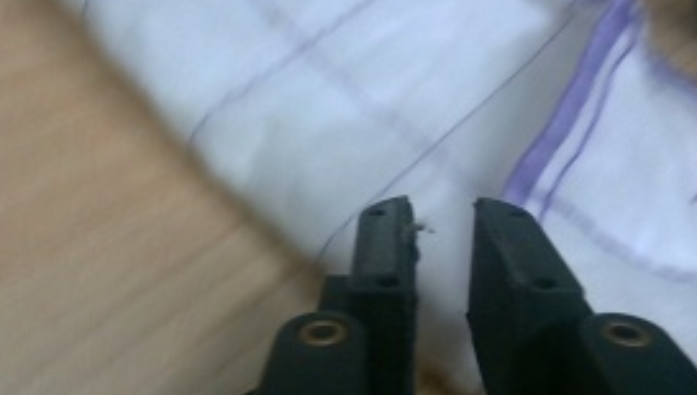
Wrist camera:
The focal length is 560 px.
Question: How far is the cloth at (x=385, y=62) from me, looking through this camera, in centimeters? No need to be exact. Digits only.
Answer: 16

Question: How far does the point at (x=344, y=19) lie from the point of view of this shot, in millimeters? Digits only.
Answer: 163

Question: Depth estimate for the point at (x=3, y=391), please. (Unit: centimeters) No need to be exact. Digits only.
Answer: 12

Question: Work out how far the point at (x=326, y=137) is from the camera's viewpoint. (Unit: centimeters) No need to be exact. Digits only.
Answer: 14

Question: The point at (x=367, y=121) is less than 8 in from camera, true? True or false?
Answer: true

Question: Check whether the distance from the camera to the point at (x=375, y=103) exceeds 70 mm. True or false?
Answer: true

